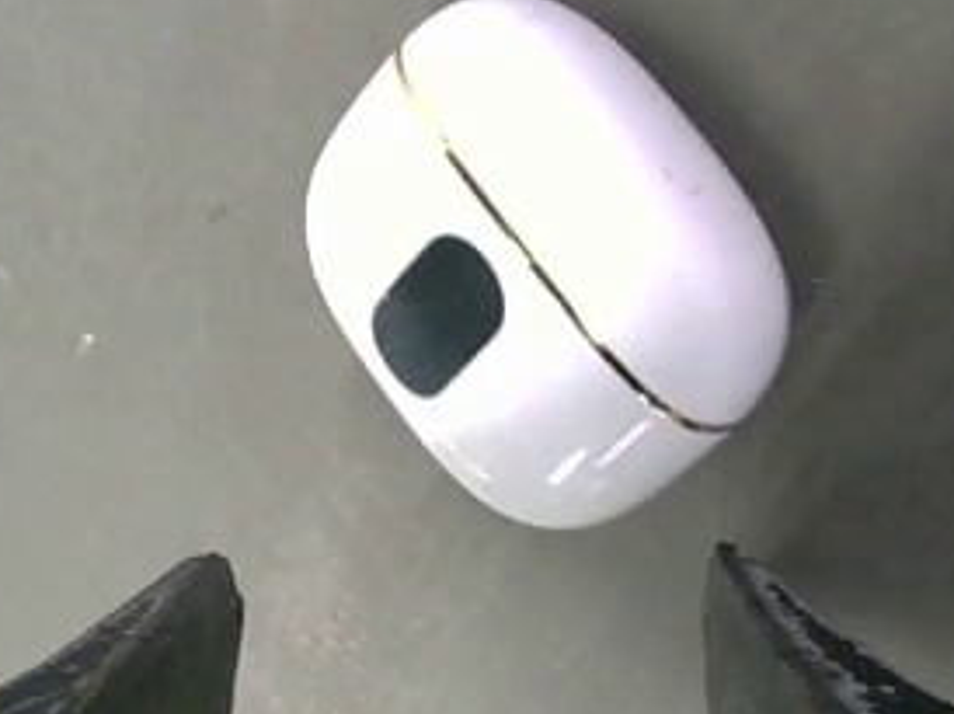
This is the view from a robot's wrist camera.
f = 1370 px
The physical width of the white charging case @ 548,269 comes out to 0.051 m.
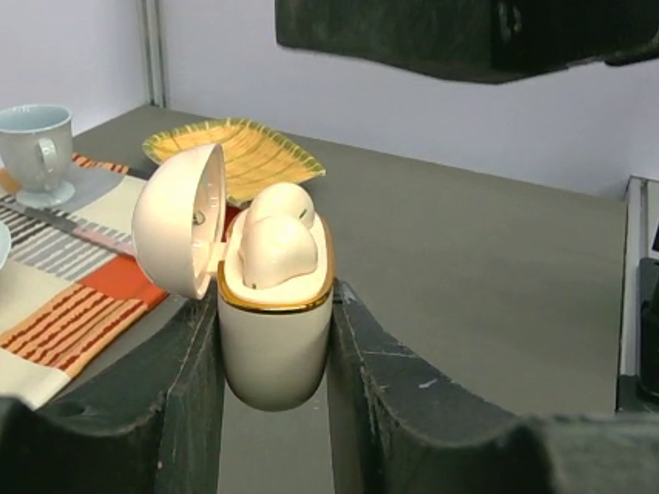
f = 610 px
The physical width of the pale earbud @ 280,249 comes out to 0.014 m.
